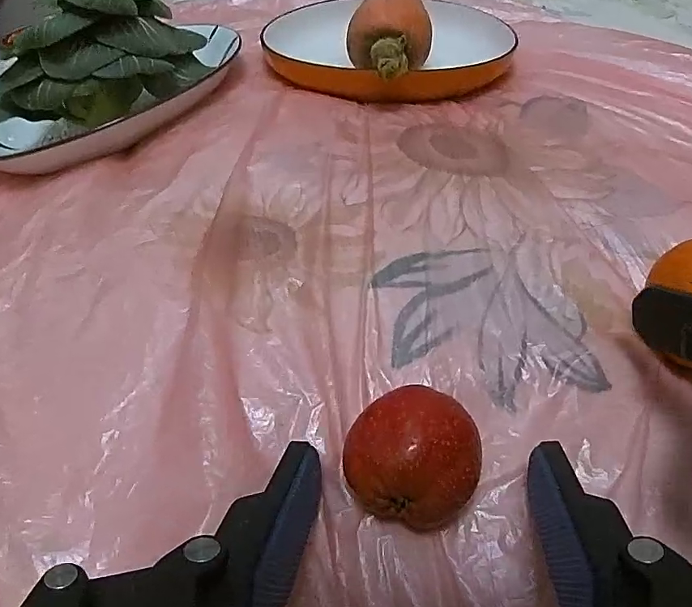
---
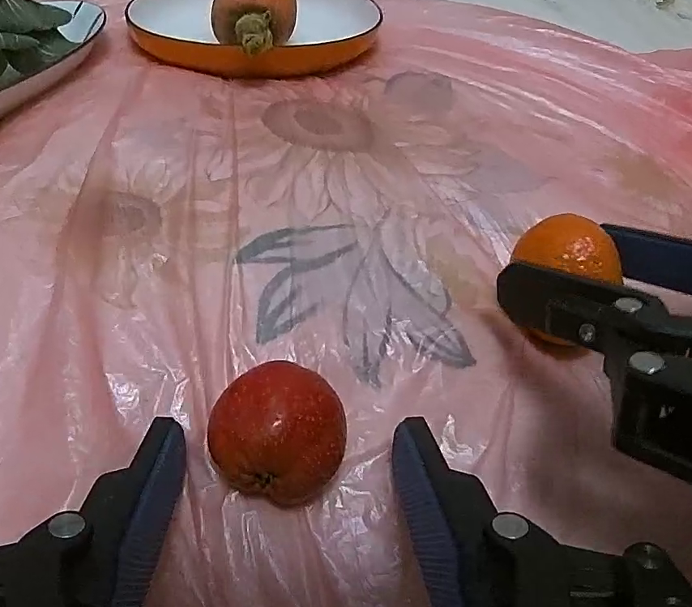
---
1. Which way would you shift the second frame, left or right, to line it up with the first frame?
right
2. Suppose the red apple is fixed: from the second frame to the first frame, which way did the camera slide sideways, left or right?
left
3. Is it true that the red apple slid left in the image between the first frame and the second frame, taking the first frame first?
yes
